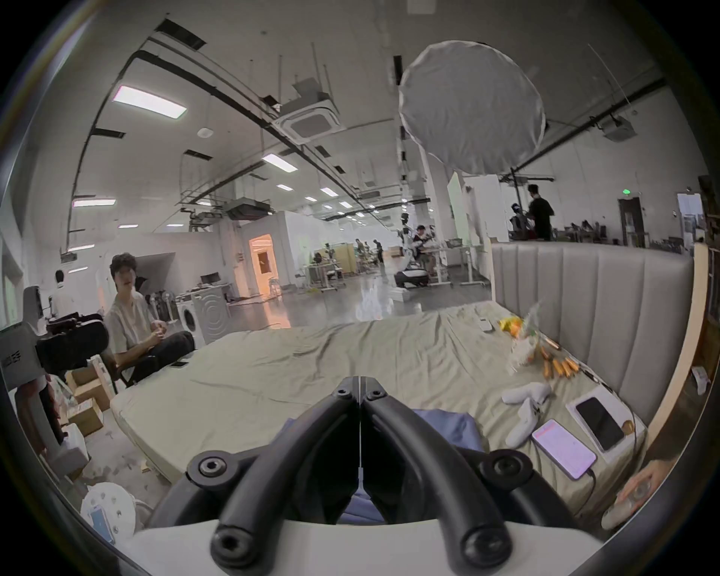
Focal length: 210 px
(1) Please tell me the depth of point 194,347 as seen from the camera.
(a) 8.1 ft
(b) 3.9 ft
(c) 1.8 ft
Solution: (b)
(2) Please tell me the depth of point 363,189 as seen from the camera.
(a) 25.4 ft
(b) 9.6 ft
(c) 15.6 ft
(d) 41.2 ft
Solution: (a)
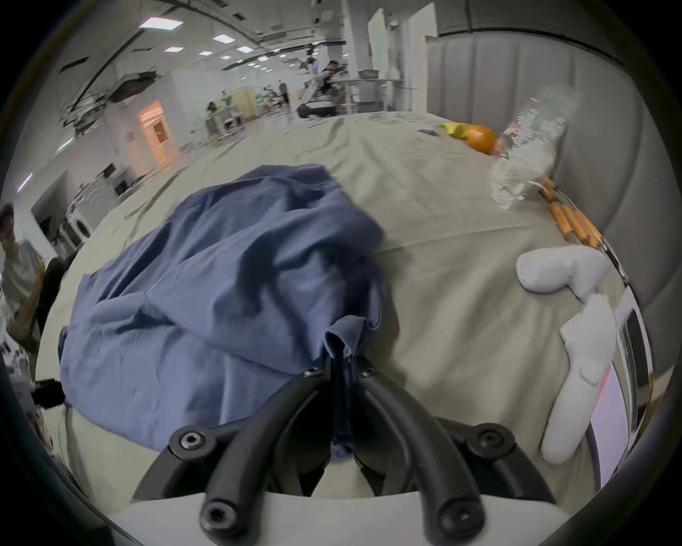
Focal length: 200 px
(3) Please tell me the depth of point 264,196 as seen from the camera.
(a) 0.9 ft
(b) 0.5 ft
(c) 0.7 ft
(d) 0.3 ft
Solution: (c)
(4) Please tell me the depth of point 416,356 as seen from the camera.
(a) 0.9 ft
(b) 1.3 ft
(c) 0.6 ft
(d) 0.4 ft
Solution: (d)
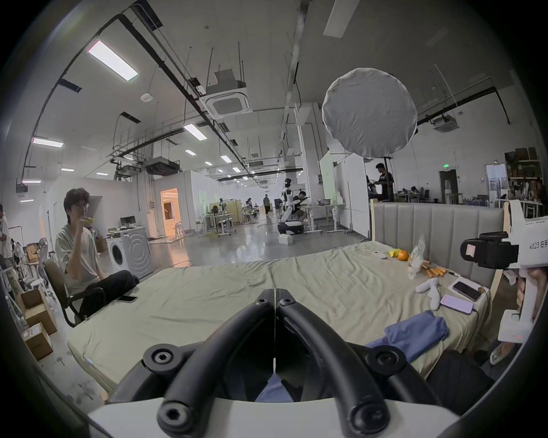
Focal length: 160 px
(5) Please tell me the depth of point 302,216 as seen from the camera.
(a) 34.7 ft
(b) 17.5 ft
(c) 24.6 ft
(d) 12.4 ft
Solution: (b)
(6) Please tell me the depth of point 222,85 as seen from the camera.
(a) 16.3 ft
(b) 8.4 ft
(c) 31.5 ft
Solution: (b)
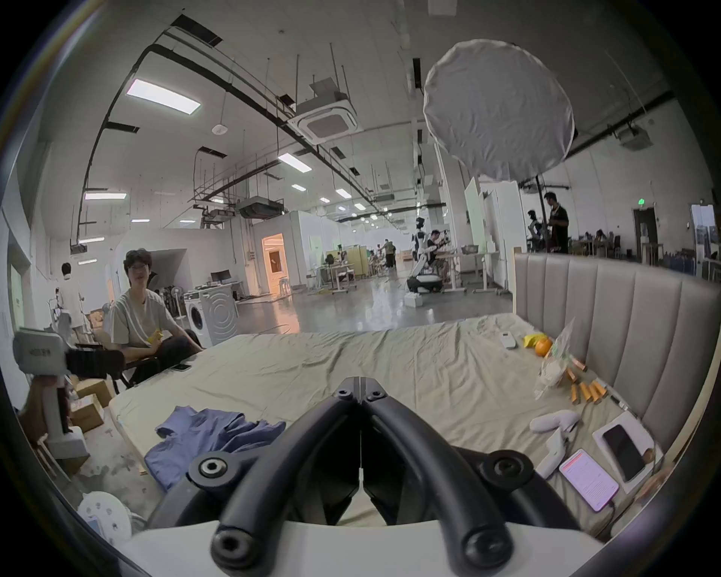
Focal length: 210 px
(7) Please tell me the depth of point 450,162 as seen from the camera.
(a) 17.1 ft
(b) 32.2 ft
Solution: (a)
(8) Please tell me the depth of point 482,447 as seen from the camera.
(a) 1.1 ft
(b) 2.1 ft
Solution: (a)
